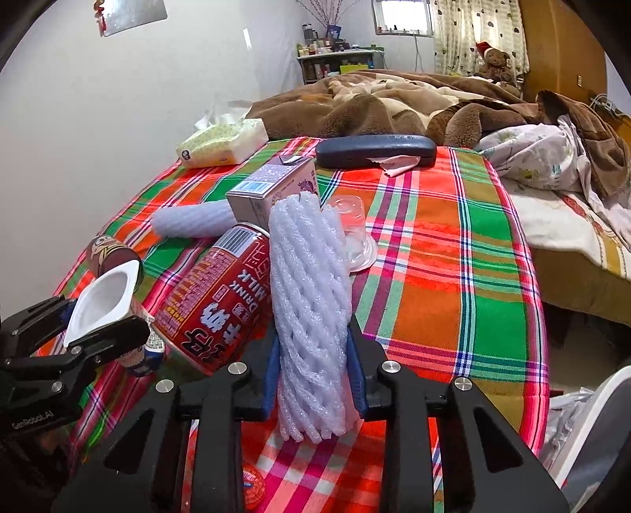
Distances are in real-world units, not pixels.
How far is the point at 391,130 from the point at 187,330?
1.467ft

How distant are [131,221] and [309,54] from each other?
225.3 centimetres

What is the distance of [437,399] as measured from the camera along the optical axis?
61 millimetres

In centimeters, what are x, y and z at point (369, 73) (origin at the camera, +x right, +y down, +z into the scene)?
(36.1, -112.8, 110.5)

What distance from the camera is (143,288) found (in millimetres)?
193

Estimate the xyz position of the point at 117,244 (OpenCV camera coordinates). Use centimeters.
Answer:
(-18.4, -1.7, 18.0)

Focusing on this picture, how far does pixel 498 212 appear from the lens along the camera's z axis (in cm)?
17.8

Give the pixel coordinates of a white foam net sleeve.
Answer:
[312, 295]

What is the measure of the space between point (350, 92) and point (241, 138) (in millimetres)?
487

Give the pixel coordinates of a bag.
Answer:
(587,427)

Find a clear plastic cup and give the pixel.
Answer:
[355, 232]

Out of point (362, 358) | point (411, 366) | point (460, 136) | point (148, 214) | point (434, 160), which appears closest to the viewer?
point (362, 358)

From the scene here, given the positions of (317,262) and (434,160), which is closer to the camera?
(317,262)

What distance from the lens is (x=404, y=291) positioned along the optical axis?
0.485 ft

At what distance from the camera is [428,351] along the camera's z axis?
4.66 inches

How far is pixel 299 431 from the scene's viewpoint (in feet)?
0.29

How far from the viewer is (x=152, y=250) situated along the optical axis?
0.749ft

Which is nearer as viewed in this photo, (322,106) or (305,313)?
(305,313)

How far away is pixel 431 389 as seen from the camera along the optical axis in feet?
0.21

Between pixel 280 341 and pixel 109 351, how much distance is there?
8.8 cm
